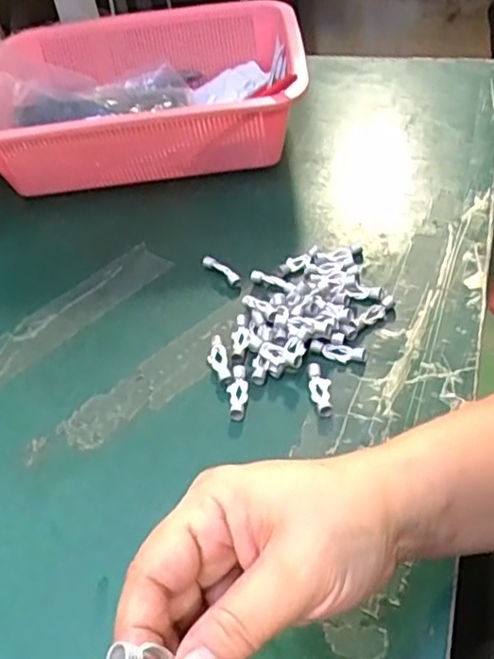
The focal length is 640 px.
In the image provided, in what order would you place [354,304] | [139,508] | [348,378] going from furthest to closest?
[354,304] > [348,378] > [139,508]

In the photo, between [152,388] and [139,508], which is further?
[152,388]

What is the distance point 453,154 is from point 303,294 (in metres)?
0.23

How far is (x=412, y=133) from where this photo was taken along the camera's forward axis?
58.3 cm

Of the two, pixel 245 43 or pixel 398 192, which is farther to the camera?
pixel 245 43

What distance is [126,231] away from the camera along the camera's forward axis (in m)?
0.53

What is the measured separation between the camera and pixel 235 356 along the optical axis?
427mm

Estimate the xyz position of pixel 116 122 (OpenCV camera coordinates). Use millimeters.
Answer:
(-102, -163, 510)

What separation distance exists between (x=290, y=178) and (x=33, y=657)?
0.41 metres

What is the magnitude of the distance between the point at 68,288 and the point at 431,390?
11.11 inches

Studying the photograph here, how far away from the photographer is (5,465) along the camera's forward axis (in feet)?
1.30

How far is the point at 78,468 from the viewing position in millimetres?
389

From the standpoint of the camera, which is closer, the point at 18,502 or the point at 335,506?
the point at 335,506

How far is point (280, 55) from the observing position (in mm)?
590

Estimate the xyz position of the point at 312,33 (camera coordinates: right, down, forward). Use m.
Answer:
(0.206, -0.930, 2.001)

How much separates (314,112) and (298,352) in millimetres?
326

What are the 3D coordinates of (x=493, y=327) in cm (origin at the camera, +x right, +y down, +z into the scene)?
(52.5, -0.4, 134.3)

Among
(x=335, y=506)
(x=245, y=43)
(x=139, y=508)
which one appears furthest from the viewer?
(x=245, y=43)

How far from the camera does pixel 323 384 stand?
0.40m

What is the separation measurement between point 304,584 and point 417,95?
548 mm

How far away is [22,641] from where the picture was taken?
324 mm

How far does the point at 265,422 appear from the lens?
0.40m

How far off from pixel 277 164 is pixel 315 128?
0.270 ft
